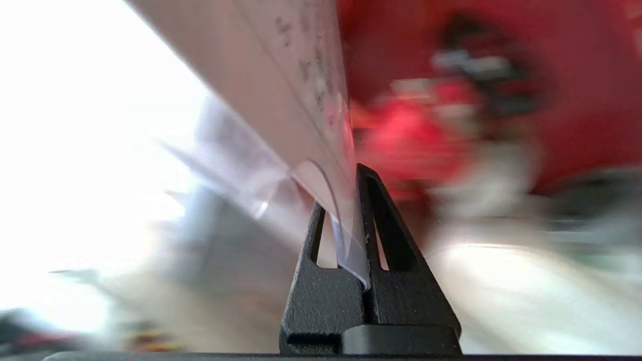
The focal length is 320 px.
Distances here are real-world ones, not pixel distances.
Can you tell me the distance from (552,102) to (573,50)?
0.166ft

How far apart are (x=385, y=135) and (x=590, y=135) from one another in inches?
8.60

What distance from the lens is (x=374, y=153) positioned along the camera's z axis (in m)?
0.368

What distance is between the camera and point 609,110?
326 mm

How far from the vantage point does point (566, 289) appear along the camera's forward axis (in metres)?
0.365

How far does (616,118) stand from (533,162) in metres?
0.095

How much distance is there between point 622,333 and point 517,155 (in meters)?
0.240

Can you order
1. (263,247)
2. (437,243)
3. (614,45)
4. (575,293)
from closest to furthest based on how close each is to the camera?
(614,45) → (575,293) → (437,243) → (263,247)

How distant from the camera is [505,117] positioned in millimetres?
337

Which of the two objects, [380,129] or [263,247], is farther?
[263,247]

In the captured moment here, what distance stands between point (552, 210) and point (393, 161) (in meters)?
0.192

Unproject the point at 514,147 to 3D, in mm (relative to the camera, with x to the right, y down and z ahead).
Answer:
(196, -36, 334)

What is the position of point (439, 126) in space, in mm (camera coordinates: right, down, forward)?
(112, -54, 317)

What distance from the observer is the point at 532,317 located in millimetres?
417

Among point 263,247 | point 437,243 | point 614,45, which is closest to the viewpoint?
point 614,45

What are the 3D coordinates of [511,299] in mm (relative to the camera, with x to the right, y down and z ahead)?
(240, 150, 415)

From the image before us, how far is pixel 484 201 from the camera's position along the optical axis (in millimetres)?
344

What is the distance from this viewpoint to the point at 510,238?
36.9 centimetres

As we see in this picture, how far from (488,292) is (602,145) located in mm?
217

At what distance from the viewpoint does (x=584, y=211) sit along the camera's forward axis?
1.127 ft

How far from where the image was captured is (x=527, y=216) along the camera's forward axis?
1.244ft

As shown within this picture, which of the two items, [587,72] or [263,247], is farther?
[263,247]

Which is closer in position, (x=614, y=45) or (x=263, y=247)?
(x=614, y=45)
